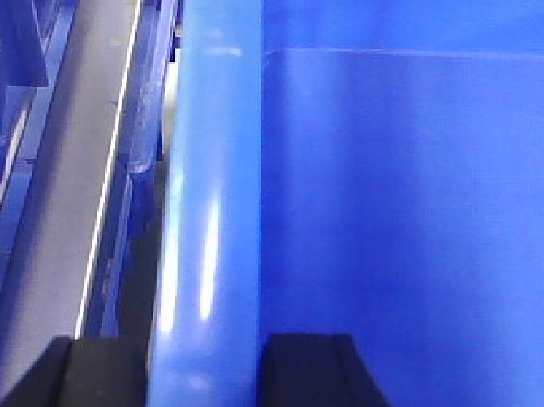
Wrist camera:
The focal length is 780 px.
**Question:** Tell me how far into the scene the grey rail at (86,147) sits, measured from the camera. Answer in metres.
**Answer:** Measured from the camera, the grey rail at (86,147) is 0.367 m away.

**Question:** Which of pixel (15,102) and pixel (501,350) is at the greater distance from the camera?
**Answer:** Of pixel (15,102) and pixel (501,350), the more distant from the viewpoint is pixel (15,102).

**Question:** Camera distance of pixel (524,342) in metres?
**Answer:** The distance from the camera to pixel (524,342) is 0.294 m.

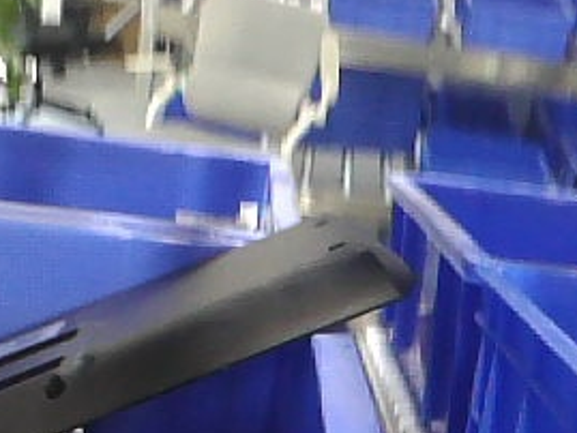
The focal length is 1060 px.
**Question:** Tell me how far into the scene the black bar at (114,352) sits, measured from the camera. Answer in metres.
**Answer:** Measured from the camera, the black bar at (114,352) is 0.448 m away.

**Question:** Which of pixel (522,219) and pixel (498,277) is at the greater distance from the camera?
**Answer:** Of pixel (522,219) and pixel (498,277), the more distant from the viewpoint is pixel (522,219).

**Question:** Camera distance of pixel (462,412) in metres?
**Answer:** The distance from the camera to pixel (462,412) is 0.649 m.

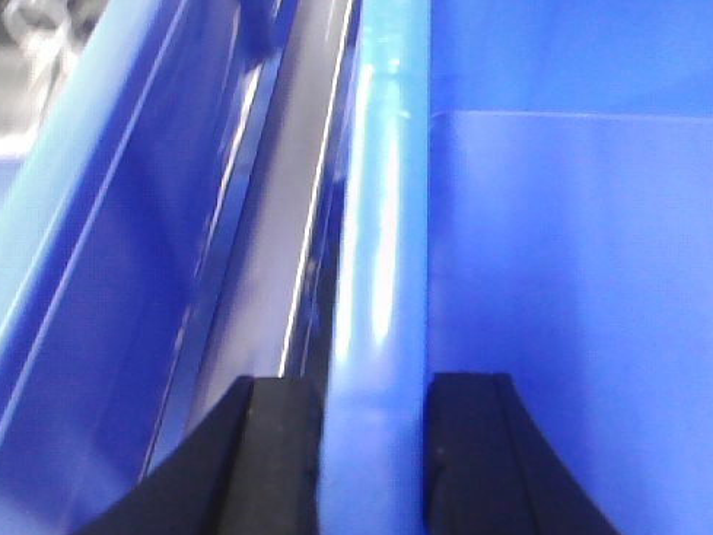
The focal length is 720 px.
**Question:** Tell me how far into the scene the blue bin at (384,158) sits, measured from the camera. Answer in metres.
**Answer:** Measured from the camera, the blue bin at (384,158) is 0.130 m away.

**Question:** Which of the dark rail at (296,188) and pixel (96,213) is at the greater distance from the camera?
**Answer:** Of the dark rail at (296,188) and pixel (96,213), the more distant from the viewpoint is the dark rail at (296,188).

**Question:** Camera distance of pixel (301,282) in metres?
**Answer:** The distance from the camera to pixel (301,282) is 0.333 m.

